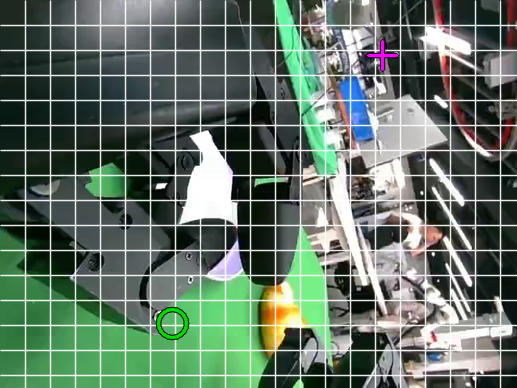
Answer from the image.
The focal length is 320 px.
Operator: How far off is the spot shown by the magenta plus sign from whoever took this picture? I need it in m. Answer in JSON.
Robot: {"estimate_m": 5.6}
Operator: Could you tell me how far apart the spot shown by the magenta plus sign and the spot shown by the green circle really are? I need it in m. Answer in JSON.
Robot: {"estimate_m": 6.4}
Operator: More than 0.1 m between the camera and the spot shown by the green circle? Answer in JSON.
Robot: {"estimate": true}
